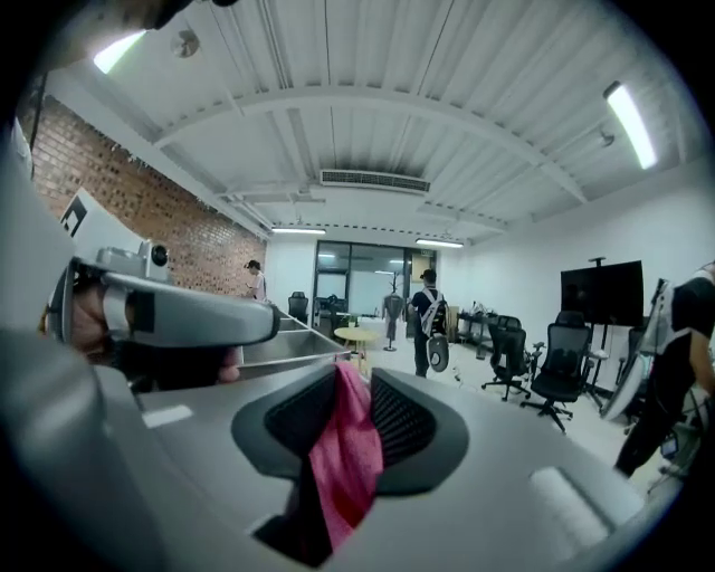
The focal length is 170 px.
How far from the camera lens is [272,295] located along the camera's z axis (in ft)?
12.610
